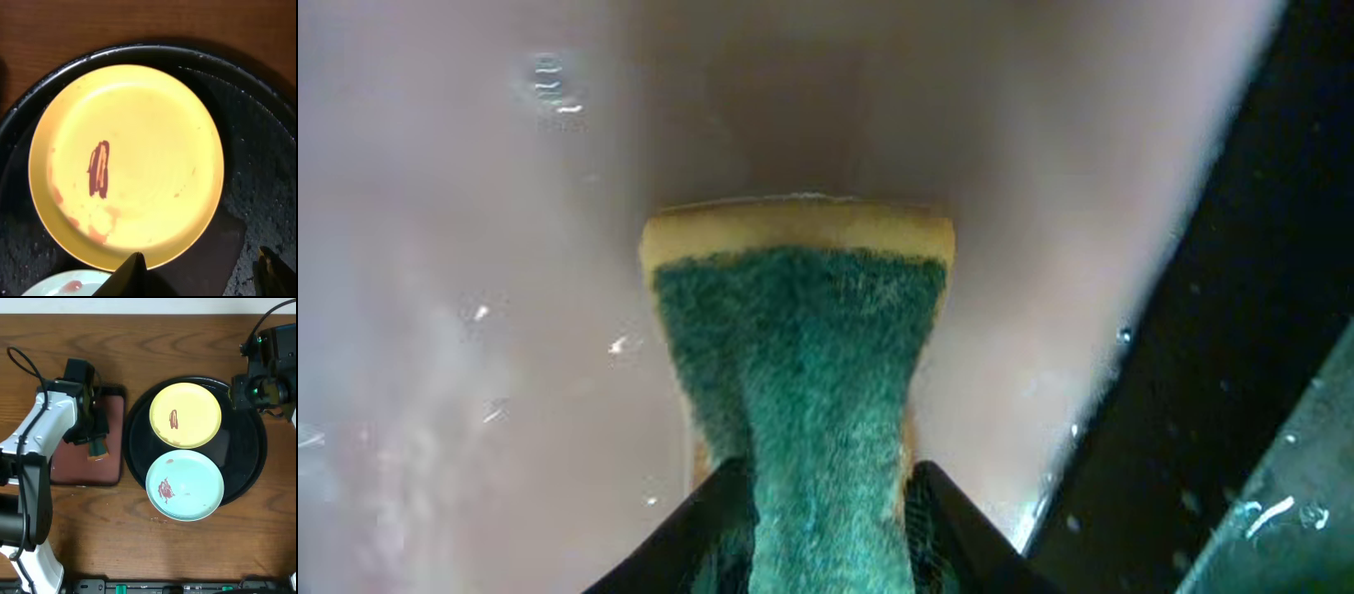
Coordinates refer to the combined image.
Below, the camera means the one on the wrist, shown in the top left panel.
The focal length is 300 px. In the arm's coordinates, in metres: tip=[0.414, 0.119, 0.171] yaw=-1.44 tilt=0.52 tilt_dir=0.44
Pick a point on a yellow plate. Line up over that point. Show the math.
Yellow plate: at (141, 156)
Spot straight below the gripper: (228, 216)
Gap right in the image: about -0.080 m
Gap up in the image: about 0.054 m
Image right, in the arm's axes = (cos(yaw), sin(yaw)) = (cos(-1.44), sin(-1.44)) = (0.130, -0.991)
Image up, in the arm's axes = (-sin(yaw), cos(yaw)) = (0.991, 0.130)
Move = gap right * image right + gap up * image up = -0.080 * (0.130, -0.991) + 0.054 * (0.991, 0.130) = (0.043, 0.086) m
Target = tip + move = (0.414, 0.119) + (0.043, 0.086) = (0.457, 0.205) m
Distance to move = sqrt(0.043^2 + 0.086^2) = 0.096 m
Already lined up (within 0.02 m)? 0.096 >= 0.02, so no
